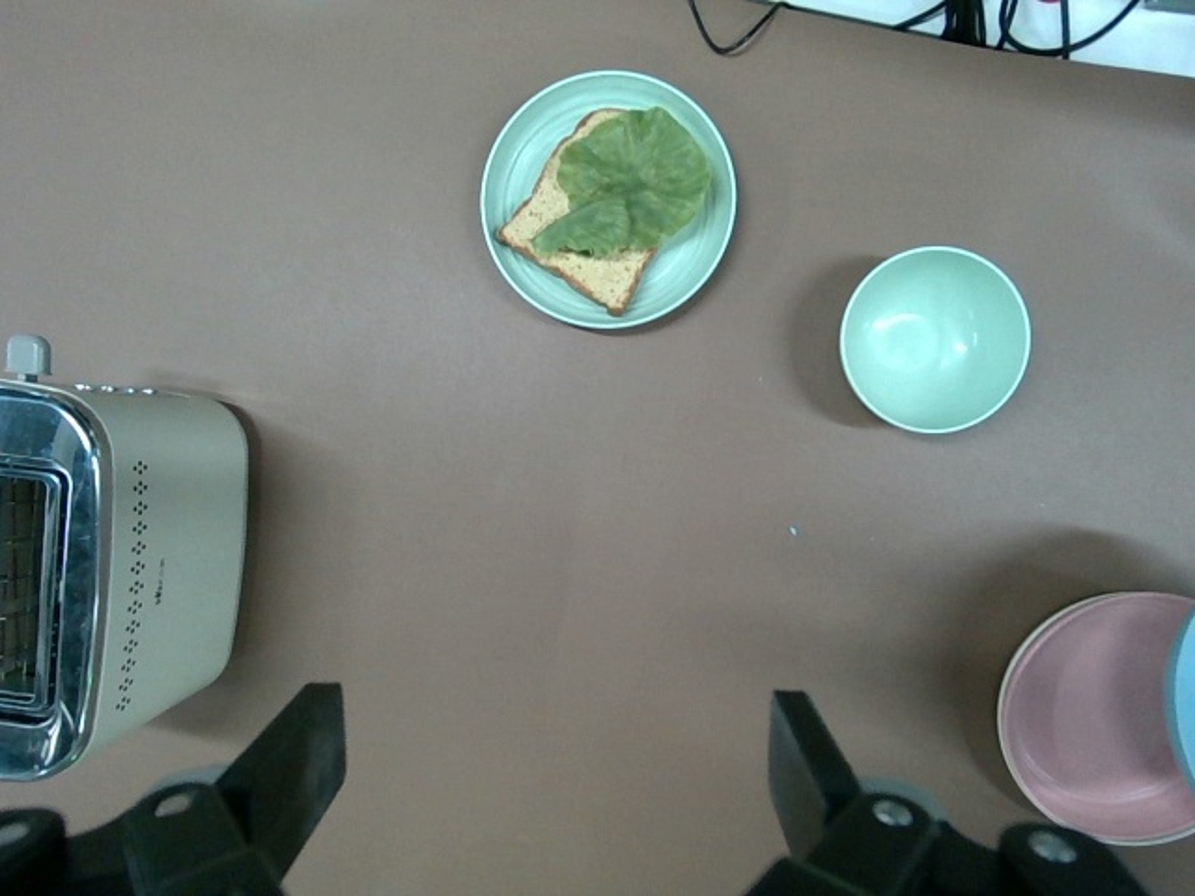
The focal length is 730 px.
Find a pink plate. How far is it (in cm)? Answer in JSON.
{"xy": [1085, 736], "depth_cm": 55.9}
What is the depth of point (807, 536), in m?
0.583
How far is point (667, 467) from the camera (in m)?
0.589
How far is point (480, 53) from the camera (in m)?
0.584
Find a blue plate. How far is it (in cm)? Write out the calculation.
Location: (686, 260)
Endpoints: (480, 199), (736, 199)
Span in the image = 736 - 480 = 256 px
Actual span: about 20.0 cm
Distance = focal length * actual span / span in the image = 730 * 20.0 / 256 = 57.0 cm
